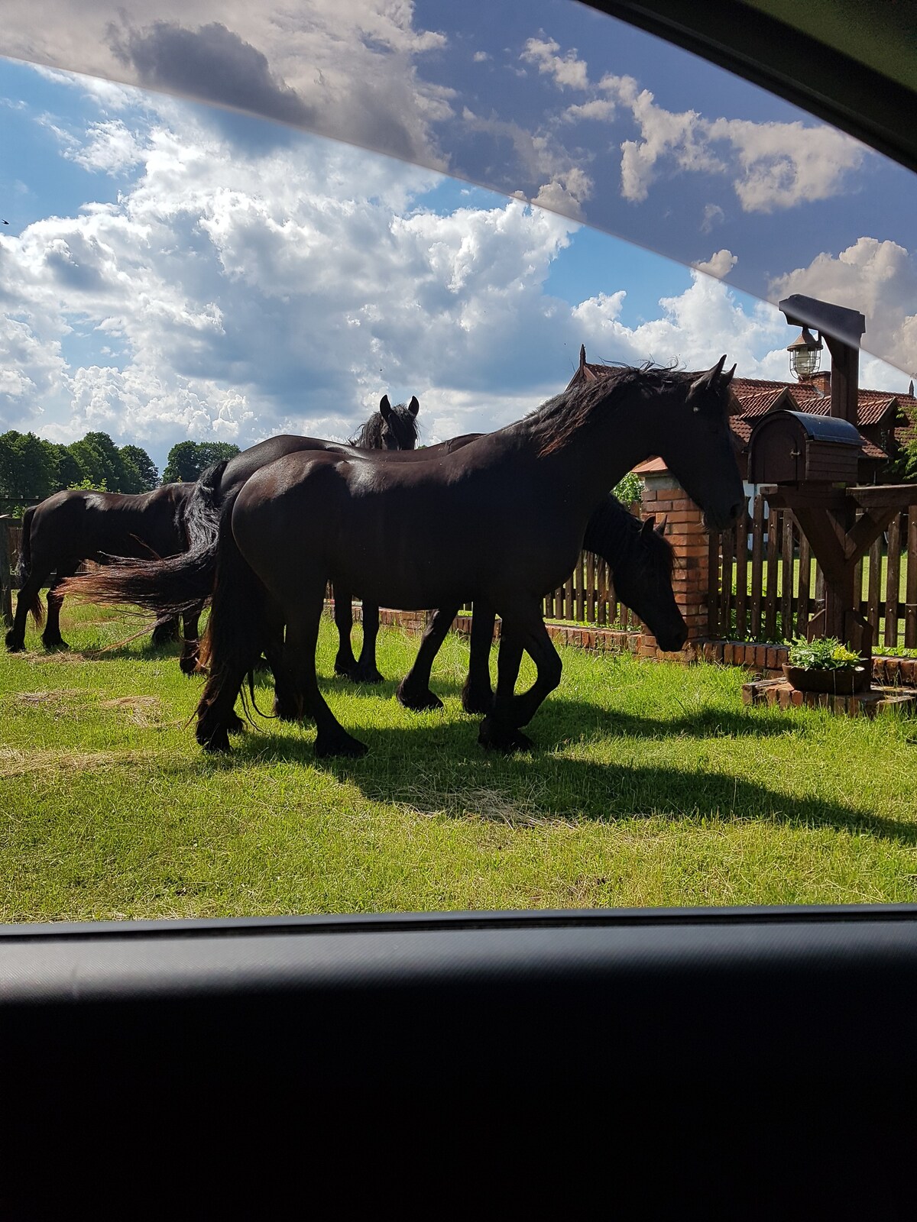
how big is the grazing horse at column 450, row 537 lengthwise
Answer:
About 8.6 feet.
